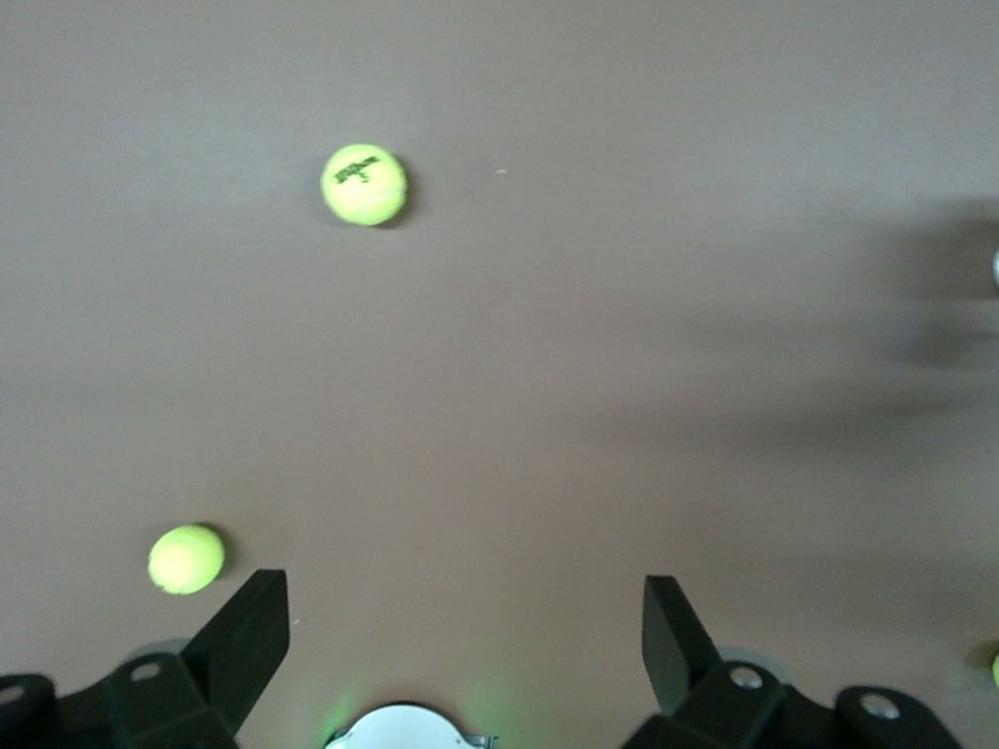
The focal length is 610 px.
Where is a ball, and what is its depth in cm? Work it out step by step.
Position in the image: (362, 180)
Opposite edges: (345, 147), (383, 222)
Apparent size = sqrt((383 - 345)^2 + (222 - 147)^2) = 84 px
True size: about 6.9 cm
Distance = focal length * true size / apparent size = 610 * 6.9 / 84 = 50.1 cm
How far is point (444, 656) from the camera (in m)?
0.690
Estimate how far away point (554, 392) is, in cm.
61.5
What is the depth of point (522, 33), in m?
0.535
